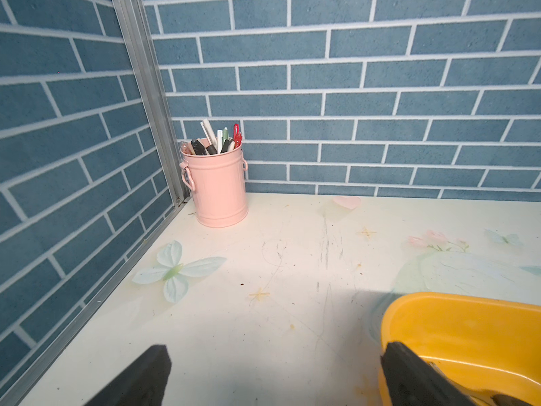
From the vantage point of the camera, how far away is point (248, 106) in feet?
1.467

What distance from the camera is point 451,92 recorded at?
0.377 metres

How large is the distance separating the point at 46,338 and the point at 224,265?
0.234 metres

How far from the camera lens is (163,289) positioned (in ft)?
0.930

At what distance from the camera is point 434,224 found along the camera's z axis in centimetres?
36.2

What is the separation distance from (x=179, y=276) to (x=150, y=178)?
0.248 meters

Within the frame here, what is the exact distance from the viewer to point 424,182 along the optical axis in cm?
44.9

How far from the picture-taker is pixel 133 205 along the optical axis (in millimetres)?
421

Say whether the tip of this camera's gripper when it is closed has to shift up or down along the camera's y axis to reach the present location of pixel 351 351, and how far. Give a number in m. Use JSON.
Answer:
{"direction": "down", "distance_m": 0.074}

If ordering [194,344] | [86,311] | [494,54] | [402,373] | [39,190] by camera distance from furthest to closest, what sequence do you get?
[494,54]
[86,311]
[39,190]
[194,344]
[402,373]

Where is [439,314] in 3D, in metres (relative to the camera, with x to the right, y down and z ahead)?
(0.137, 0.084, 0.176)

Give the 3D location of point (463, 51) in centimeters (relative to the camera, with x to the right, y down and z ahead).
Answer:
(29.3, -21.4, 35.2)

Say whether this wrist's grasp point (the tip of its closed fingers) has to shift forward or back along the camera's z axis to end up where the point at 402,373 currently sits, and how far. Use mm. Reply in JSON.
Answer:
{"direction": "back", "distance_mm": 18}

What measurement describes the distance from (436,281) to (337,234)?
0.449 ft

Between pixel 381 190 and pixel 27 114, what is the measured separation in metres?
0.547

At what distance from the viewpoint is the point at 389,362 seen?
0.274 ft

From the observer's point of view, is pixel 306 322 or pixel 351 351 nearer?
pixel 351 351

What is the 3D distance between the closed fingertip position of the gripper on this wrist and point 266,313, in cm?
16.4

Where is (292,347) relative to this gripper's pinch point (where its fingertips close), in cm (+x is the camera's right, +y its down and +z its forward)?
(1.9, 7.5, 11.9)

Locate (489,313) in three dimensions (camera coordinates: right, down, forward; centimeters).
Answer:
(17.2, 8.1, 16.9)

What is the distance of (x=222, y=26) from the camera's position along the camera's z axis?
0.394 meters

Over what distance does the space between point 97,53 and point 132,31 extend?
7.7 centimetres

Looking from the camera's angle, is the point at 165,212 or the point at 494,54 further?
the point at 165,212

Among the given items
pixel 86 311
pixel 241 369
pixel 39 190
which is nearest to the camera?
pixel 241 369

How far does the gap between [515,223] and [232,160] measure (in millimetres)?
466

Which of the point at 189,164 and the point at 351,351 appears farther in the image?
the point at 189,164

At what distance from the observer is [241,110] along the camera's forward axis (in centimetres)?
45.3
